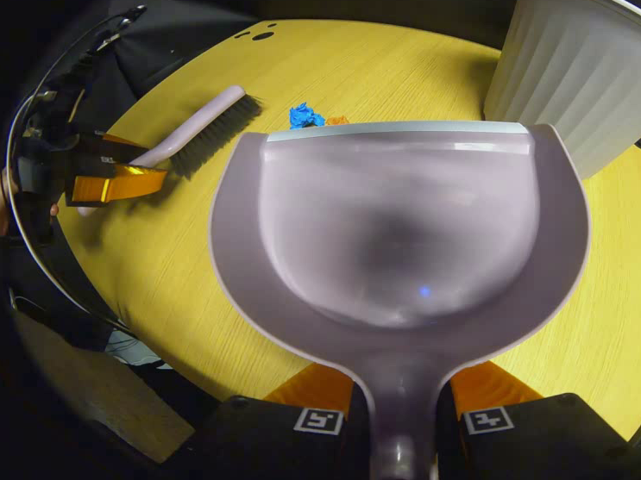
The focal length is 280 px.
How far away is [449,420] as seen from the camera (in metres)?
0.066

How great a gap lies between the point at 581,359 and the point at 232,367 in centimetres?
31.9

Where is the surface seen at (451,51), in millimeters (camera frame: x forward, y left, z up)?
(377, -227, 426)

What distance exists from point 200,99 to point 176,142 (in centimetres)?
24.5

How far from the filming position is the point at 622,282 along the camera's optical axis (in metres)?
0.154

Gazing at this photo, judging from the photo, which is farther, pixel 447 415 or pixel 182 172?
pixel 182 172

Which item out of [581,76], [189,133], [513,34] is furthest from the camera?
[189,133]

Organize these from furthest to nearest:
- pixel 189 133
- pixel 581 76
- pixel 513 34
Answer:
pixel 189 133
pixel 513 34
pixel 581 76

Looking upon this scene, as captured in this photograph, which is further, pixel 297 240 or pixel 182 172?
pixel 182 172

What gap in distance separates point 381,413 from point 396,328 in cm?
6.2

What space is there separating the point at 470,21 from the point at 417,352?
0.671 m

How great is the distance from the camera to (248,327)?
0.766 ft

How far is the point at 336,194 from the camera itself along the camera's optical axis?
17.0 centimetres

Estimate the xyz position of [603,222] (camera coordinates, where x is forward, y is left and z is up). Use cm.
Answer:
(18.5, -30.9, 1.5)

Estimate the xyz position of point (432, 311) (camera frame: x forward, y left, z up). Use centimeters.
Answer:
(13.7, -5.9, -4.5)

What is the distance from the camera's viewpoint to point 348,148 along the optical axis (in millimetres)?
169

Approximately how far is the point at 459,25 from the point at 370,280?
644 mm

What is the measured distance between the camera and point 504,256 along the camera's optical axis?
129mm

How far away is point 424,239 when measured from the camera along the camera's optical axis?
14.8 centimetres

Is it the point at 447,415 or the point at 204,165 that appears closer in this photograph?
the point at 447,415

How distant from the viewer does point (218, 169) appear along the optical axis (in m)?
0.321

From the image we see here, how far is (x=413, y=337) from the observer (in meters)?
0.128

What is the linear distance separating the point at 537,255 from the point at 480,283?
1.47 inches
